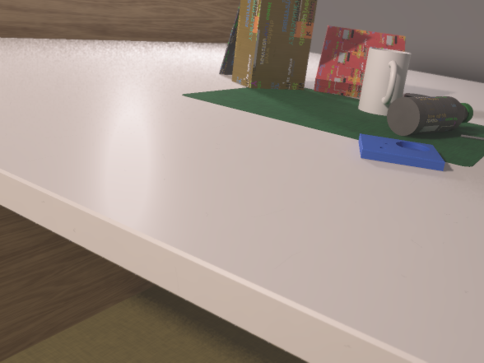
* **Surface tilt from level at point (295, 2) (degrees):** 90
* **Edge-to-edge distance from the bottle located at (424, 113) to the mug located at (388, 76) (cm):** 5.1
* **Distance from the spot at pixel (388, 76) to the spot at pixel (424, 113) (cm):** 15.4
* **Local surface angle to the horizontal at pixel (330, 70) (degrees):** 28
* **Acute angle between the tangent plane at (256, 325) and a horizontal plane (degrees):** 90
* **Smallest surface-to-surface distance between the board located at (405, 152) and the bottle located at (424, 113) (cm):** 6.2
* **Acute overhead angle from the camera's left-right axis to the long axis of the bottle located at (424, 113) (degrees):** 38
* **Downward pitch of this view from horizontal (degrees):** 19
